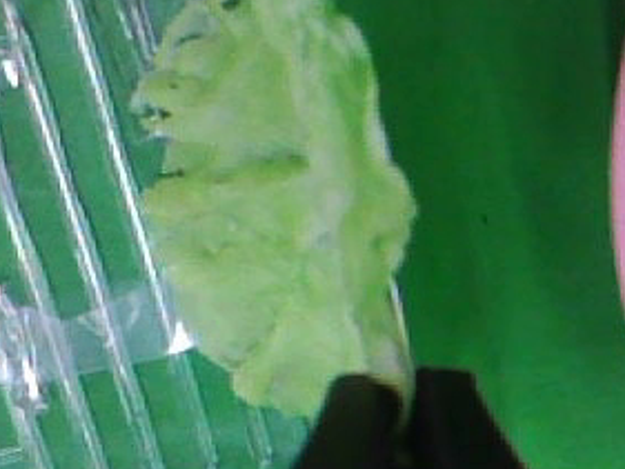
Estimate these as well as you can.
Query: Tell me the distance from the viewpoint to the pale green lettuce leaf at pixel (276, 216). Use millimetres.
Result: 185 mm.
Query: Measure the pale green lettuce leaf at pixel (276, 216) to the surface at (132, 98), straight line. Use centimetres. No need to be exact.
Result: 3 cm.
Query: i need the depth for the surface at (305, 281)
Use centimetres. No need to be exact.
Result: 19 cm.
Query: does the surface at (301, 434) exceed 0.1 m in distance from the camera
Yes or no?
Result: Yes.
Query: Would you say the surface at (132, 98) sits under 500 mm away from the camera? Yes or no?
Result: Yes.
